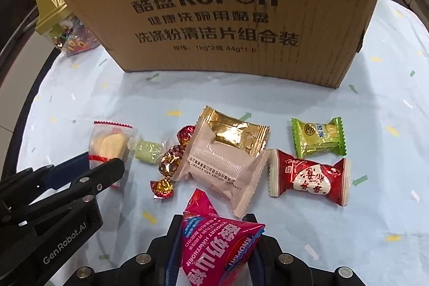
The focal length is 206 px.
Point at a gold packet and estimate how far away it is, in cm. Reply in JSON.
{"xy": [234, 132], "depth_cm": 16.0}
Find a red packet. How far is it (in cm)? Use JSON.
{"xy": [311, 181], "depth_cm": 12.9}
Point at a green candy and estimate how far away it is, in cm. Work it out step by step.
Position in the image: (149, 152)
Endpoints: (146, 163), (151, 142)
Apparent span = sqrt((151 - 146)**2 + (163 - 142)**2) = 22 px
True span ~ 1.9 cm
Distance from the camera = focal length * true span / apparent span = 206 * 1.9 / 22 = 17.8 cm
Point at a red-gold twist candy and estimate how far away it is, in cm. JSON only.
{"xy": [171, 162], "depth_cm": 15.6}
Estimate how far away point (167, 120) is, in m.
0.18
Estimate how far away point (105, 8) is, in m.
0.11
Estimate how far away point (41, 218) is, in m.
0.08
